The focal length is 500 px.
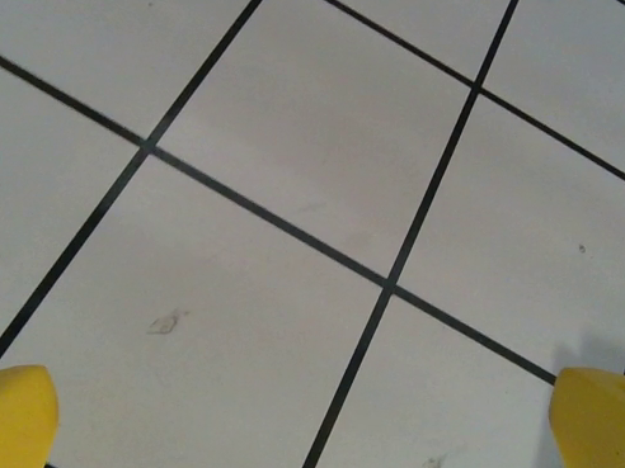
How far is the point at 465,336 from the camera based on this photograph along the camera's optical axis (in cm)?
18.6

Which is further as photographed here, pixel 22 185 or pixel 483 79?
pixel 483 79

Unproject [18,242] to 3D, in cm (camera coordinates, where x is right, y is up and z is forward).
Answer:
(-9.3, -0.3, 15.6)

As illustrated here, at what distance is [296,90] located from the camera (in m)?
0.20

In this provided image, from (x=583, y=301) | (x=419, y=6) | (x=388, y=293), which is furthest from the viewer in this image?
(x=419, y=6)

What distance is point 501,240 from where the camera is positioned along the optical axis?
0.20 m

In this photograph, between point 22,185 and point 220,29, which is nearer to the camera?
point 22,185

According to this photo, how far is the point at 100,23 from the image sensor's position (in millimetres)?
183

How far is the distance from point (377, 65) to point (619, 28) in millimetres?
139

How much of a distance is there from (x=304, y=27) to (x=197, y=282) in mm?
115

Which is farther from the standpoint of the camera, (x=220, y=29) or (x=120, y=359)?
(x=220, y=29)

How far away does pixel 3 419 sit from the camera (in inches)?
3.10

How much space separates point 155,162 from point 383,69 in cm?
10.2

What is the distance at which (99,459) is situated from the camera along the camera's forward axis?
146 mm

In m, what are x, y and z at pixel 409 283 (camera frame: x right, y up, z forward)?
(0.035, -0.018, 0.186)

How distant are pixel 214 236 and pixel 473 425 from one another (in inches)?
4.36

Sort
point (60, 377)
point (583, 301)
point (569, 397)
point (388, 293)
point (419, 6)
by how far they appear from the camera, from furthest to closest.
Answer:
point (419, 6), point (583, 301), point (388, 293), point (60, 377), point (569, 397)

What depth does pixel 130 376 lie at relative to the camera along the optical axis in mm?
154

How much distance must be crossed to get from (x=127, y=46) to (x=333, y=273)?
114mm

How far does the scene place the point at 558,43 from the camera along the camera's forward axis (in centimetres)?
23.9

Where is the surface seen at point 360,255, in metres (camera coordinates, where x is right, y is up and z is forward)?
(0.017, -0.008, 0.184)

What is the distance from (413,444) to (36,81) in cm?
18.0

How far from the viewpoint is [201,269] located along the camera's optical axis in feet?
0.55
